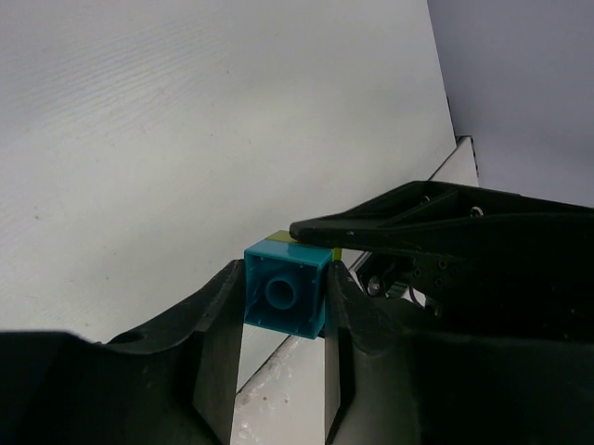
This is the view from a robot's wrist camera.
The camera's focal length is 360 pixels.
In this photo, of point (283,339) and point (32,141), the one closer to the camera is point (32,141).
In this photo, of point (413,19) and point (295,20), the one closer to the camera is point (295,20).
In this photo, of point (462,38) and point (576,231), the one closer to the camera is point (576,231).
From where the picture was taken, point (448,126) is about 63.4 centimeters away.
Point (32,141) and point (462,38) sit about 62.9 centimeters from each other.
As the crow flies, point (413,19) to point (295,20) is 24.1 centimeters.
The segment joining point (576,231) and point (283,339) has a length of 35.6 centimeters.
